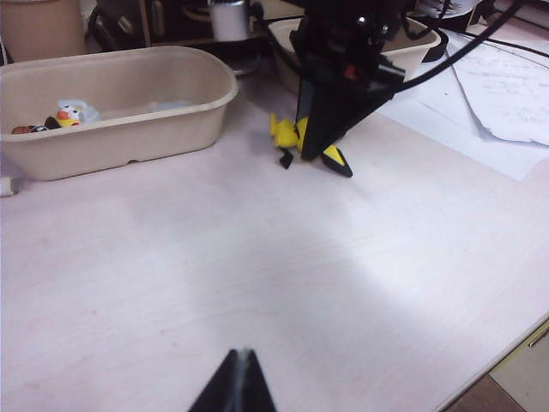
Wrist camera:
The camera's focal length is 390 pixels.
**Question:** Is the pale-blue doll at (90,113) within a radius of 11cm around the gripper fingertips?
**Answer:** No.

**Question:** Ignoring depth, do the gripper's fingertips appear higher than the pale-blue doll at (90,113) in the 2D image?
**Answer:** No.

